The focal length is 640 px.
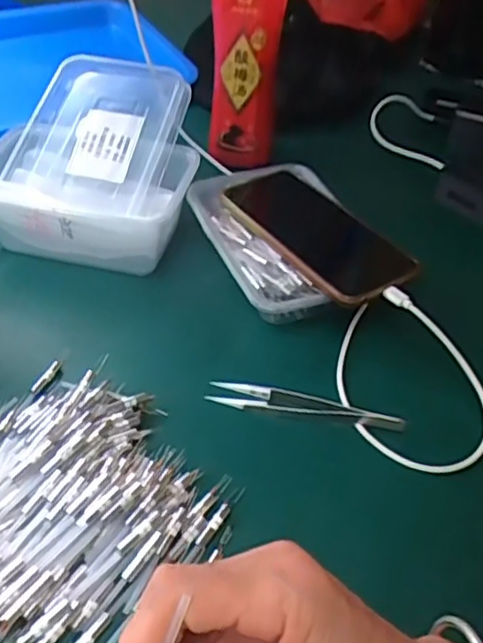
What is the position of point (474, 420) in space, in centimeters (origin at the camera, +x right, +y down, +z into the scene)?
(15.3, 6.5, 43.1)

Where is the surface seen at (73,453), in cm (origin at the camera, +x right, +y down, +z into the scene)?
(-9.5, 7.5, 36.1)

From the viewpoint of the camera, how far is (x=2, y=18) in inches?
32.07

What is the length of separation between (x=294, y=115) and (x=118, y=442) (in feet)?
1.568

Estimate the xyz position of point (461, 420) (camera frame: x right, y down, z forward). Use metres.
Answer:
(0.145, 0.066, 0.433)

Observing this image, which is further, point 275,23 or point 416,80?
point 416,80

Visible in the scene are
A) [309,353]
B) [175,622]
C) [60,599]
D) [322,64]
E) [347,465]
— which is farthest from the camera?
[322,64]

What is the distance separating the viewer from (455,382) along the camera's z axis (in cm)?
44.4

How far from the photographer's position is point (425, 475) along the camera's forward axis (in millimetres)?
399

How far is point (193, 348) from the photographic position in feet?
1.698

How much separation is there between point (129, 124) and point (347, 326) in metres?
0.260

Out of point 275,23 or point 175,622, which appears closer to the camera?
point 175,622

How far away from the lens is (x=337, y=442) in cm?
41.6

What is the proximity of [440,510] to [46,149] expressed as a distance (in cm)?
42.5

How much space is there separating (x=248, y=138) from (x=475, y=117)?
248 mm

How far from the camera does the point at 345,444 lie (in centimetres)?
41.4

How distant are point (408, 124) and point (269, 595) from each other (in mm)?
634

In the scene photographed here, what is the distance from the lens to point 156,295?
524 millimetres

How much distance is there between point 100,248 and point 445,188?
33.8 cm

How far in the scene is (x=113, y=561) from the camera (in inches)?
12.93

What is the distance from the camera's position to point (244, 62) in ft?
1.923

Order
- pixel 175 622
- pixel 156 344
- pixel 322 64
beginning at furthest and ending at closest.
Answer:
pixel 322 64 → pixel 156 344 → pixel 175 622

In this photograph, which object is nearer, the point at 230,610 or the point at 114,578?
the point at 230,610
